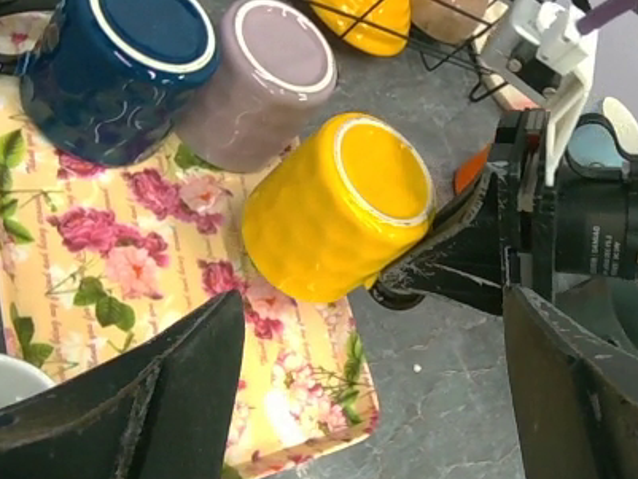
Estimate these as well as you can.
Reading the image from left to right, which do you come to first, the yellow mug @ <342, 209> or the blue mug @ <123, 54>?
the blue mug
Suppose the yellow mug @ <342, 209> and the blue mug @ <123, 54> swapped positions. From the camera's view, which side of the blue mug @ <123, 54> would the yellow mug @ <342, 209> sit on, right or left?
left
